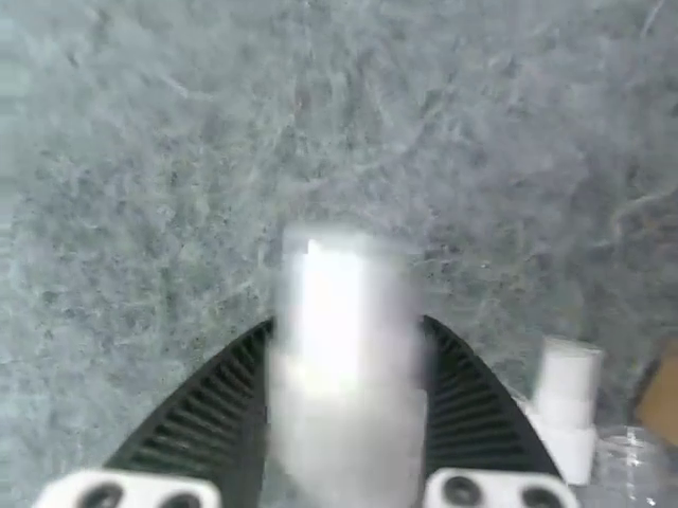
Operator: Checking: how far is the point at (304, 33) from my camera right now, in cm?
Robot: 18.8 centimeters
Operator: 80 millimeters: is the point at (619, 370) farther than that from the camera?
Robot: yep
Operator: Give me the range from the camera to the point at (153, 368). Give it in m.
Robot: 0.199 meters
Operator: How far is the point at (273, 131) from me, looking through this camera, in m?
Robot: 0.190 meters
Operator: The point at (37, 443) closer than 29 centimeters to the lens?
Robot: yep
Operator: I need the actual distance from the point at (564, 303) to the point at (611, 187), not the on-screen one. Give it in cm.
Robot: 4.4 centimeters
